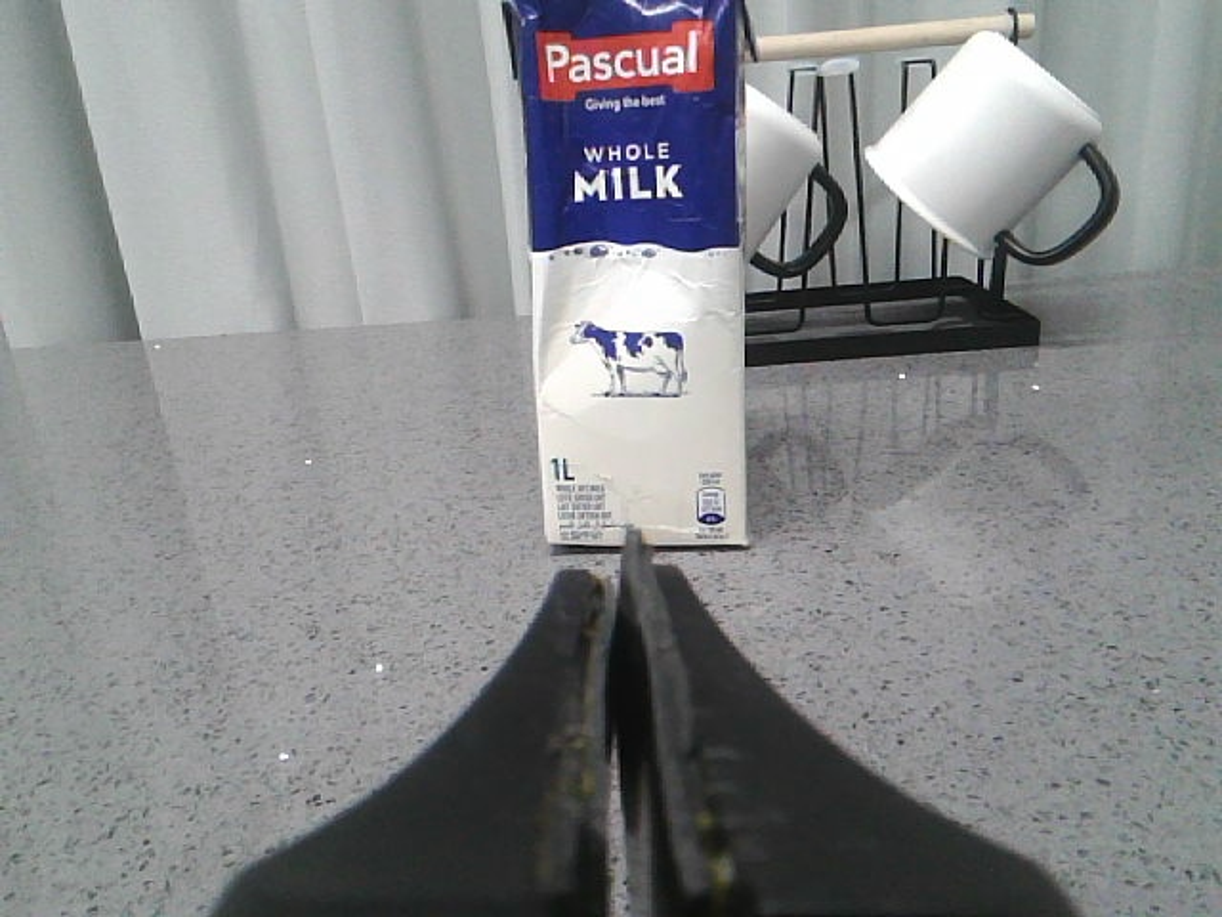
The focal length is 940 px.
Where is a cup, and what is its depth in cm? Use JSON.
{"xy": [995, 132], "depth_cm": 48.5}
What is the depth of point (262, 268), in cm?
71.9
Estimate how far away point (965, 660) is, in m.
0.275
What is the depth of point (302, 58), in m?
0.669
